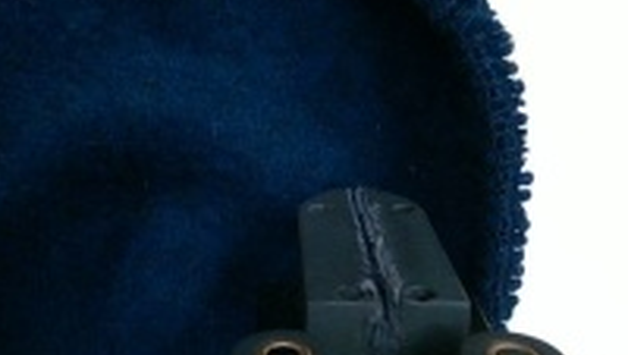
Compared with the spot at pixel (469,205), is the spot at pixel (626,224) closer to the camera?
Nope
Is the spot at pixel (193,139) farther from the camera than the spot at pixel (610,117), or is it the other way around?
The spot at pixel (610,117)
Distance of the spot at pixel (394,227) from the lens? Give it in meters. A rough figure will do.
0.09 m
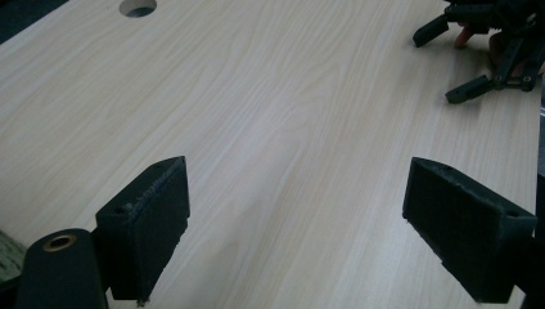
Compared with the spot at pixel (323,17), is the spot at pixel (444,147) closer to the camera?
Yep
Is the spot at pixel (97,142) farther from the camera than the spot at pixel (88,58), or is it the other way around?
The spot at pixel (88,58)
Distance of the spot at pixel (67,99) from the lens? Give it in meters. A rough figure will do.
0.30 m
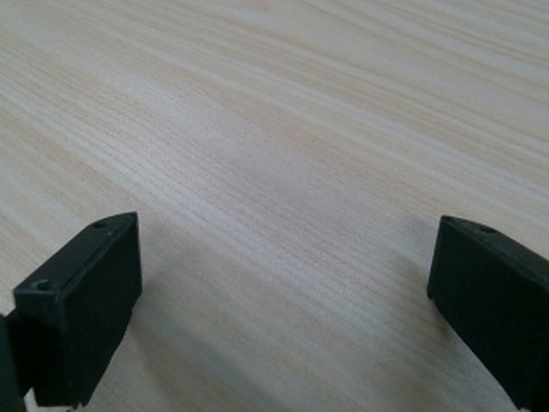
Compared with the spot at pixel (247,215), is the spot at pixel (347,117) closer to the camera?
Nope
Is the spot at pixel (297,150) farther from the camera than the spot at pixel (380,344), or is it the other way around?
The spot at pixel (297,150)
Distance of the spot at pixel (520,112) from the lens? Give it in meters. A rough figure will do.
0.14 m
